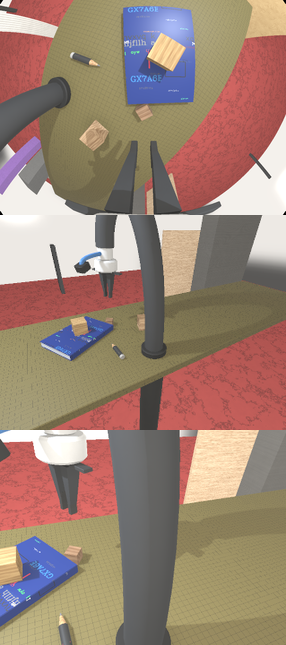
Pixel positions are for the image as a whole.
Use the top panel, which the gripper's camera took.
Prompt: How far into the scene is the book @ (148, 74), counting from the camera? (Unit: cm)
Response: 22.1 cm or so.

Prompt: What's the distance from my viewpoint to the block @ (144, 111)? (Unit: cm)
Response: Close to 24.2 cm.

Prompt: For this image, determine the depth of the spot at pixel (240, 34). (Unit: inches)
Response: 7.3 in, roughly.

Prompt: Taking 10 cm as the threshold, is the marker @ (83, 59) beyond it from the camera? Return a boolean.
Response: true

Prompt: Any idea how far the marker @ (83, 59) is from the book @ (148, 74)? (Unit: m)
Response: Somewhere around 0.157 m.

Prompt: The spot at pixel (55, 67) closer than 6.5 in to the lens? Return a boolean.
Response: false

